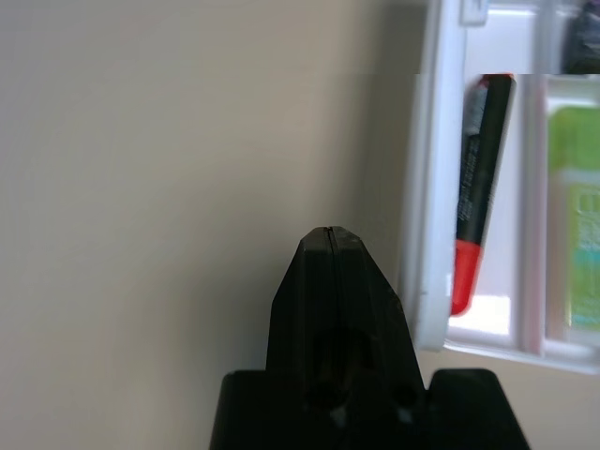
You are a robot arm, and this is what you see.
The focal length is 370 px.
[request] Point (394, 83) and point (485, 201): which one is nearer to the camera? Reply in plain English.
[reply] Point (485, 201) is closer.
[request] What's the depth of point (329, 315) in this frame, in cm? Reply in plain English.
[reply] About 7.7 centimetres.
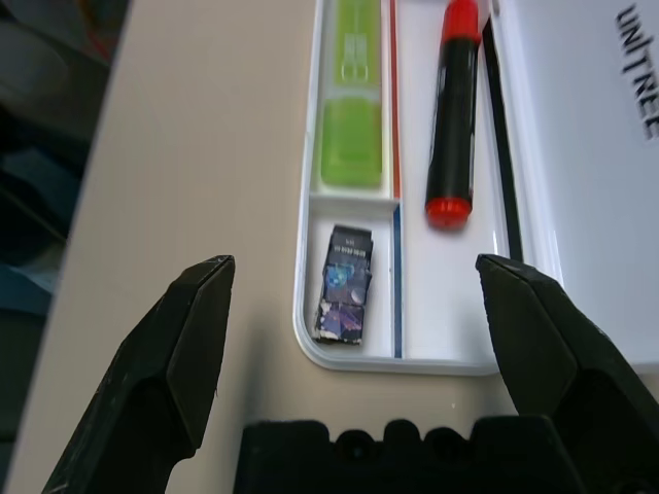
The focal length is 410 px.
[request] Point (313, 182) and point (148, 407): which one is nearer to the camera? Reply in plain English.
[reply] Point (148, 407) is closer.
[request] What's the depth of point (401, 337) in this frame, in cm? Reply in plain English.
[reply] About 15.2 centimetres.
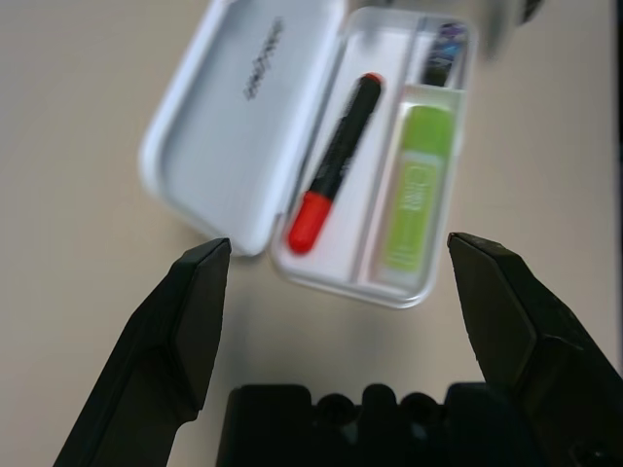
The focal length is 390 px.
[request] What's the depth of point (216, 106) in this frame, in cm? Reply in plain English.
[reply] About 16.3 centimetres.
